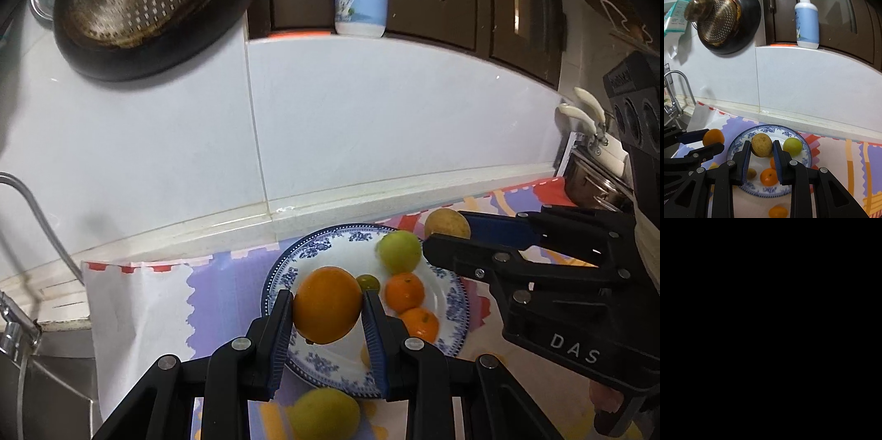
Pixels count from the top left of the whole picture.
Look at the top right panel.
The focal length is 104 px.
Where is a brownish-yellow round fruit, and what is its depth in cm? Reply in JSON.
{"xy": [762, 145], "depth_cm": 10.7}
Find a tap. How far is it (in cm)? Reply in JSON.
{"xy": [674, 100], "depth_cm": 42.2}
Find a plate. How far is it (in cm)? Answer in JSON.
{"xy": [743, 136], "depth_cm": 29.9}
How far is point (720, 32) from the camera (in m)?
0.18
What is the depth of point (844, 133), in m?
0.24
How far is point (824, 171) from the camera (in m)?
0.06
